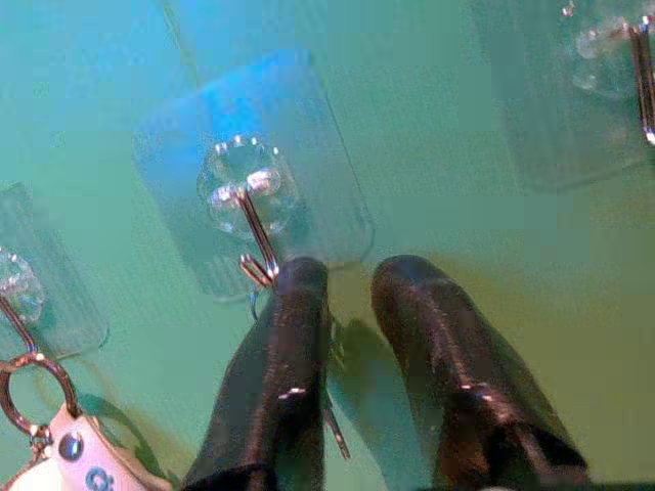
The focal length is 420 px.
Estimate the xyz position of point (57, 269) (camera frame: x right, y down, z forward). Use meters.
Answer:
(-0.082, 0.009, 0.125)

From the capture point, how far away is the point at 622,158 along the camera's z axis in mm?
92

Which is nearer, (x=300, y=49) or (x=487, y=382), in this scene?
(x=487, y=382)

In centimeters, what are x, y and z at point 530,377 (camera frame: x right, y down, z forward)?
(3.2, 2.2, 6.5)

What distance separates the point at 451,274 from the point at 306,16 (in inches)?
2.81

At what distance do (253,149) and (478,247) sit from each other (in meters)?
0.062

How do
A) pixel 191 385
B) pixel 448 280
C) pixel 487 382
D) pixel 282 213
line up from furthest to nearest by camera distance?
pixel 191 385 → pixel 282 213 → pixel 448 280 → pixel 487 382

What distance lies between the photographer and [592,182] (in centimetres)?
9.5

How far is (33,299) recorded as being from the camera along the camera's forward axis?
129 millimetres

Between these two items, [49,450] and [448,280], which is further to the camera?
[49,450]

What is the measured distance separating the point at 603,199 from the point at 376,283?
5.6 cm

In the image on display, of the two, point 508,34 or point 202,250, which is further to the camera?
point 202,250

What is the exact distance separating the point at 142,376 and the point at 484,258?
0.110 m

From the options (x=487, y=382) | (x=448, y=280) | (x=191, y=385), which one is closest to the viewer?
(x=487, y=382)

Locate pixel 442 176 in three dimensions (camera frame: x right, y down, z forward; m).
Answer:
(0.028, -0.016, 0.100)

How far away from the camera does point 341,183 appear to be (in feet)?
0.343

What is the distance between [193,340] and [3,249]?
6.4cm

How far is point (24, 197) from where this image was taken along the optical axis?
0.394 feet

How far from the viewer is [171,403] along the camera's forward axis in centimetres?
13.4

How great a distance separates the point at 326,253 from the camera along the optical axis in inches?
4.31

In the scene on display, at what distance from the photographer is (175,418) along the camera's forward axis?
0.445 ft

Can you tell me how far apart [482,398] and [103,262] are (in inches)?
4.32

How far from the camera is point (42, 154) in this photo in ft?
0.381
